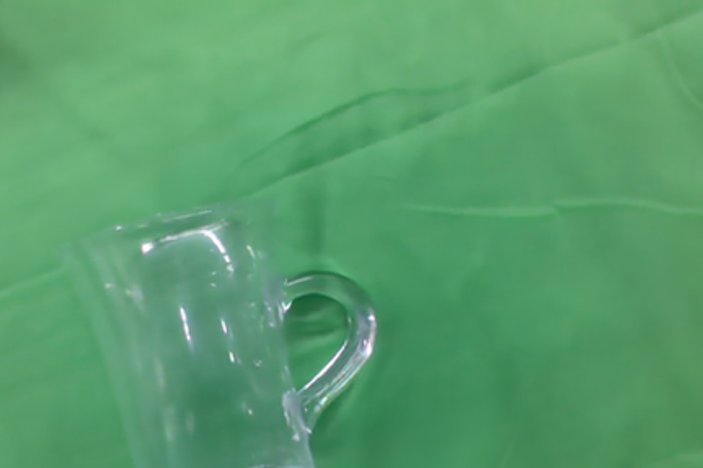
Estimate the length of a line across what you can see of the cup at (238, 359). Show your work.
Physical size: about 12.9 cm
Edges: (117, 400), (374, 315)
Size in pixels = sqrt((374 - 117)^2 + (400 - 315)^2) = 271 px
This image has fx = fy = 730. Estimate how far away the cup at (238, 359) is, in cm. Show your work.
Depth = focal length * physical size / size in pixels = 730 * 12.9 / 271 = 34.7 cm
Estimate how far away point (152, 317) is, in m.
0.350
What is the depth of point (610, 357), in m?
0.326
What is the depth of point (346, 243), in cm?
34.0
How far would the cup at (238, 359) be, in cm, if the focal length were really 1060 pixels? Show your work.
Depth = focal length * physical size / size in pixels = 1060 * 12.9 / 271 = 50.5 cm
